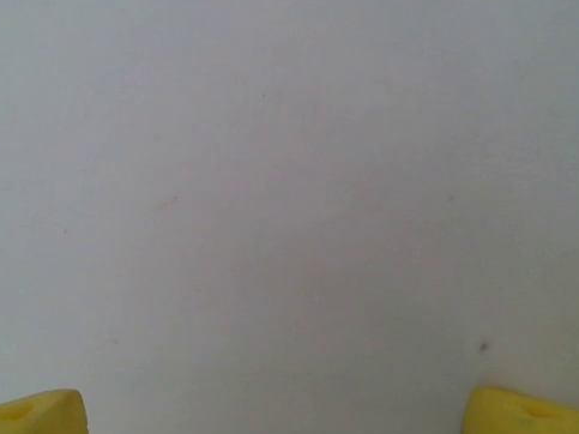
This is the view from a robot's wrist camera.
Prompt: From the camera, how far is the point at (317,80)?
Response: Around 108 mm.

Prompt: What's the depth to the point at (30,150)?
Response: The camera is 148 mm from the point at (30,150).

Prompt: For the point at (438,139) and the point at (158,261), which is farther from the camera?
Response: My answer is the point at (158,261).

Prompt: Is the point at (180,24) more in the foreground than the point at (464,290)? (Y/N)
Response: N.

